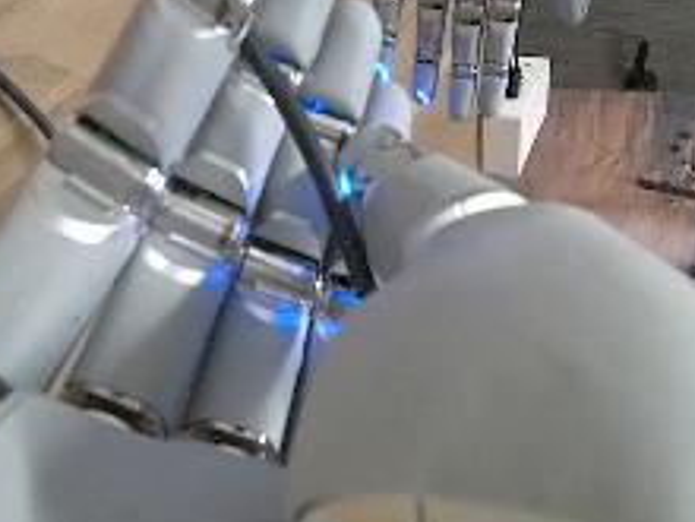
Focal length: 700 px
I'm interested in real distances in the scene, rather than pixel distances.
1. What's the spatial distance between the spot at pixel (570, 7) and the spot at pixel (674, 185)?
59.3 centimetres.
2. Camera-to-spot at pixel (589, 178) range?
87.0 centimetres.
3. Need depth of the spot at pixel (674, 185) from the camera.
86.0 centimetres.
